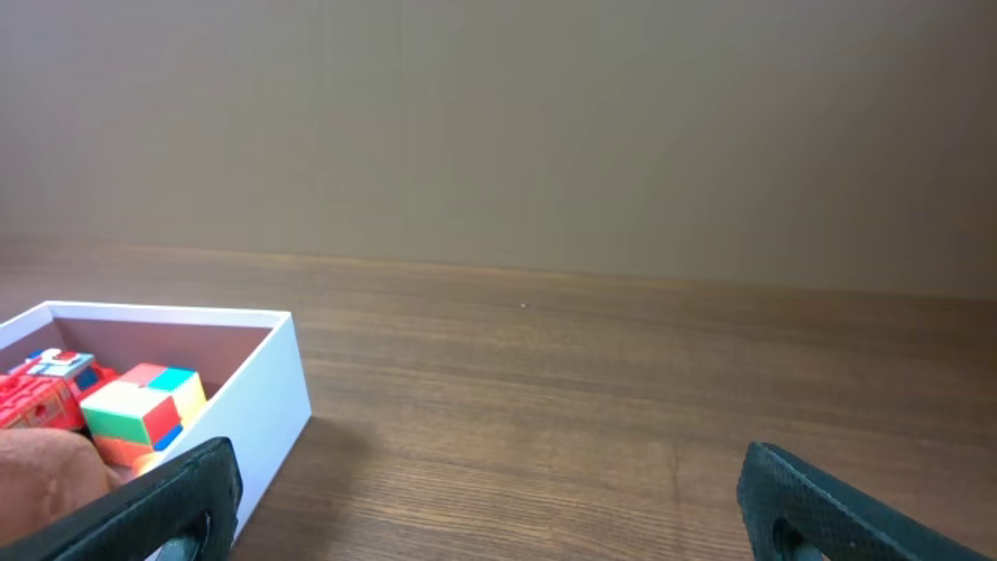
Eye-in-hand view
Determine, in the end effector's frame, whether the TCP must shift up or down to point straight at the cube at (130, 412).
For pointing at the cube at (130, 412), the required vertical shift in gripper coordinates is down.
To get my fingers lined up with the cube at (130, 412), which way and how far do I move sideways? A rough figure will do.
For the cube at (130, 412): 23 cm to the left.
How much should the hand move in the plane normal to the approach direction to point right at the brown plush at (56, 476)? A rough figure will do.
Aligning the claw with the brown plush at (56, 476) in the gripper's own frame takes 22 cm to the left and 12 cm down.
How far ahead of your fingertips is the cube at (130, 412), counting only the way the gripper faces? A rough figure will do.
Around 18 cm forward.
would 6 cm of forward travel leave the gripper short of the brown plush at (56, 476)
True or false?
true
